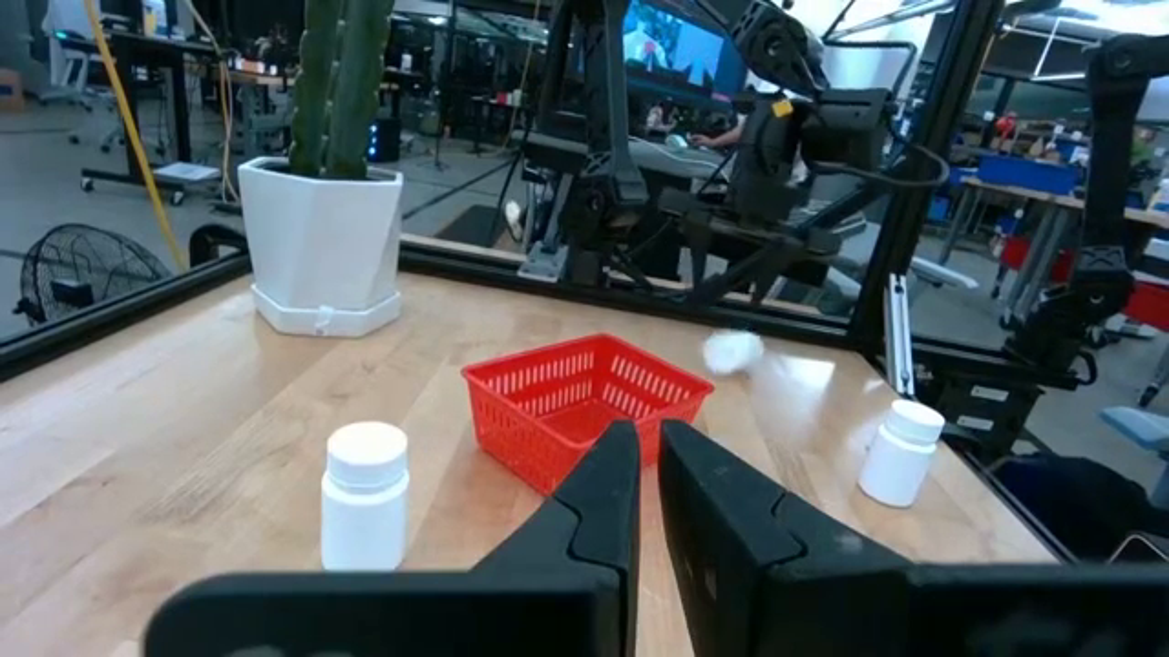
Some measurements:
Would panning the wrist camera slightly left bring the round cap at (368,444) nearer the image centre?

Yes

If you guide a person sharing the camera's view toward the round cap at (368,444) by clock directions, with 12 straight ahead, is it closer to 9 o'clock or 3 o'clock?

9 o'clock

